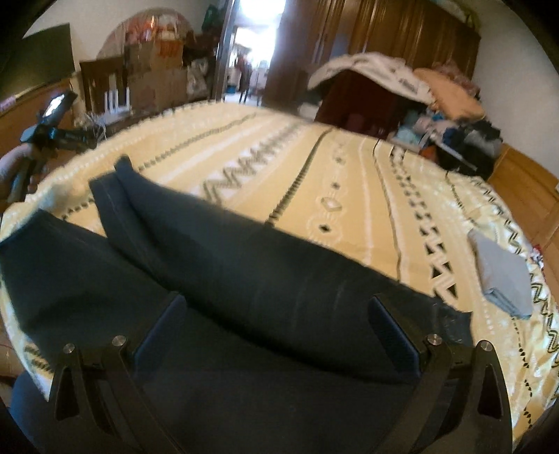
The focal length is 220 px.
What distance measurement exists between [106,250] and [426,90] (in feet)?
6.157

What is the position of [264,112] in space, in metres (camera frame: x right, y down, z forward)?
(-0.077, -0.595, 0.950)

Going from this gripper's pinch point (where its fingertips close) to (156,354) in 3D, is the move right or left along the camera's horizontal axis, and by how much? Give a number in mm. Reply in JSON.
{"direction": "left", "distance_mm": 53}

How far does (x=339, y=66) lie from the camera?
114.2 centimetres

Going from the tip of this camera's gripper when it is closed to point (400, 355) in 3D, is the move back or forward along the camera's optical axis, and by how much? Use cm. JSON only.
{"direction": "back", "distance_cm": 6.1}

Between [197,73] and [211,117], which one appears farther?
[197,73]

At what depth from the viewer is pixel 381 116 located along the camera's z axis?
119.2cm

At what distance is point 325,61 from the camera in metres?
1.399

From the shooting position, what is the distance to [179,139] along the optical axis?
513 mm

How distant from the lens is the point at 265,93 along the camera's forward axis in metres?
1.674

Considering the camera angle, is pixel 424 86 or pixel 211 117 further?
pixel 424 86

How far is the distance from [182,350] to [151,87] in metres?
1.576

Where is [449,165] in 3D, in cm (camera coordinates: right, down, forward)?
(111.9, -44.8, 104.3)

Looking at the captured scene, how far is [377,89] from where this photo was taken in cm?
108.6

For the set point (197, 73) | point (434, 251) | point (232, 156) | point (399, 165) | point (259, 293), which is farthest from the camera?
point (197, 73)

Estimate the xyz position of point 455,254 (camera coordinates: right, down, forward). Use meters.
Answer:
(0.456, 0.057, 0.419)

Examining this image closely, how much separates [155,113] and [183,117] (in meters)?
0.765

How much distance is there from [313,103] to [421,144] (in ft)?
2.795

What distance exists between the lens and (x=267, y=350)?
178mm

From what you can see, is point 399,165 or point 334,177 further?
point 399,165

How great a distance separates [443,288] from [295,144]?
589 mm

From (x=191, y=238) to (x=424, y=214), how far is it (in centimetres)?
61.4

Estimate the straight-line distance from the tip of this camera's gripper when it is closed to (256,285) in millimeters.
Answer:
72

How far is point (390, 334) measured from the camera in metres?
0.080

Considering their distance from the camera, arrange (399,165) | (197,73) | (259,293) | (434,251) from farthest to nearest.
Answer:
(197,73) → (399,165) → (434,251) → (259,293)

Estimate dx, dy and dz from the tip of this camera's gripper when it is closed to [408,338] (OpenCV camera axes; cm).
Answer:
(5.0, 0.6, -6.2)

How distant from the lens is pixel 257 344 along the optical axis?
0.593 feet
